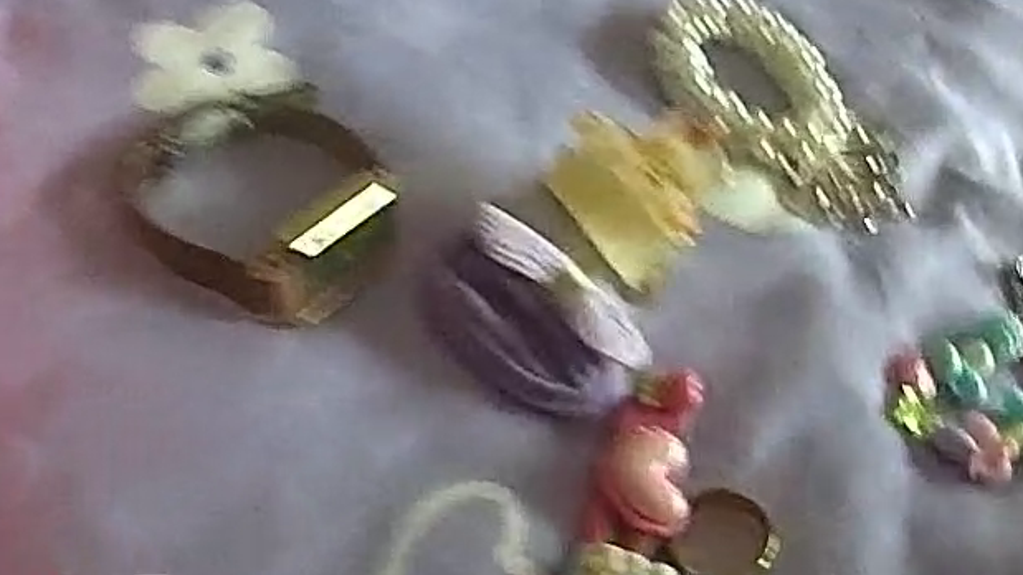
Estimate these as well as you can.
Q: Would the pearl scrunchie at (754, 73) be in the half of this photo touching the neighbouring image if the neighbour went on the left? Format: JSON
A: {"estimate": "no"}
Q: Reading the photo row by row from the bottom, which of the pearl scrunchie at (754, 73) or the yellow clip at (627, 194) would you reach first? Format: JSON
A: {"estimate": "the yellow clip"}
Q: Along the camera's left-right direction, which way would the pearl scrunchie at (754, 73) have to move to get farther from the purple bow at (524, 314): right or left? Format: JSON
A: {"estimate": "right"}
